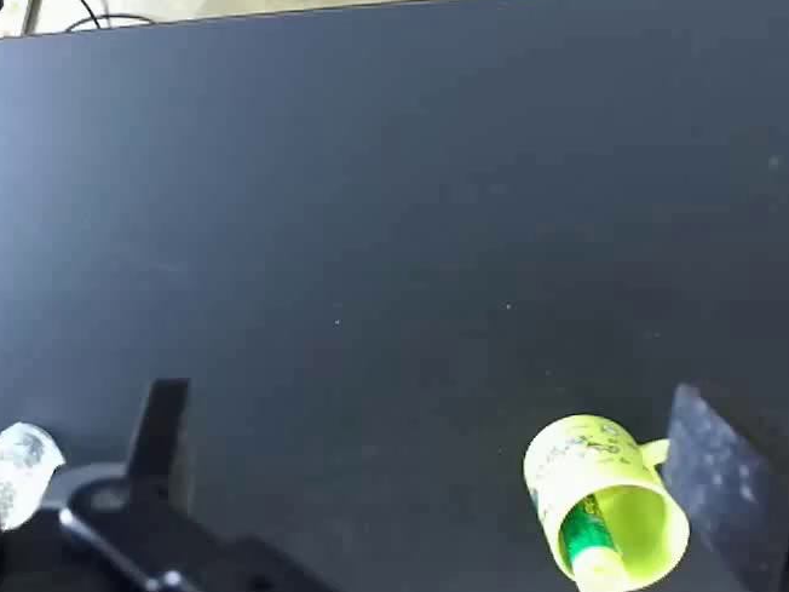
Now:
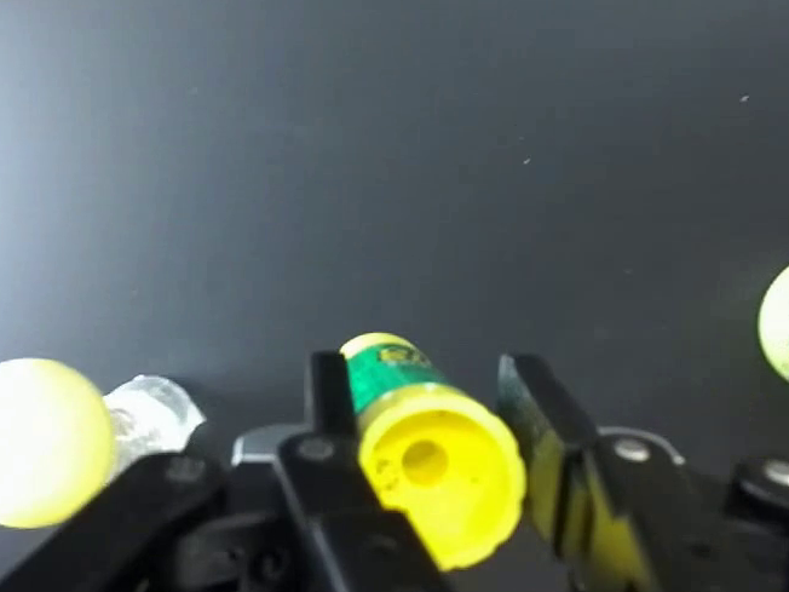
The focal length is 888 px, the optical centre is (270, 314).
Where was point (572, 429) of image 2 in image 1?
on the gripper
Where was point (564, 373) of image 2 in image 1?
[339, 472]
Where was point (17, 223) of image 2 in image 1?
out of view
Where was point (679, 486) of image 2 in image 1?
on the gripper
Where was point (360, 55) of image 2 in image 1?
[219, 219]
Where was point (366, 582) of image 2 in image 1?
on the gripper
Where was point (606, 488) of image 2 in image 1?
on the gripper
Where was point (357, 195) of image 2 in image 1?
[203, 322]
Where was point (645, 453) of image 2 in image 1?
on the gripper
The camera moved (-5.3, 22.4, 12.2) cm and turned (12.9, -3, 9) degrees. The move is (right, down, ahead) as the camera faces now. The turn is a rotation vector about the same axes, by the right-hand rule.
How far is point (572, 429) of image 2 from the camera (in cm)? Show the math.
In image 1: it moves with the camera, so can't triangulate
Depth by eye ≈ 13.7 cm
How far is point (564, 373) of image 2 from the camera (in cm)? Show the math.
In image 1: (339, 472)
Lens distortion: small
With the camera's turn undone = (339, 472) rotated by (-12.9, 3, -9) degrees = (435, 674)
Disparity in y = 674 - 373 = 301 px
Pixels from centre = 674 - 314 = 360 px
Depth = (focal length * move down - pixels from centre * move ahead) / disparity = (888 * 22.4 - 360 * 12.2) / 301 = (19891.2 - 4392) / 301 = 15499.2 / 301 = 51.5 cm
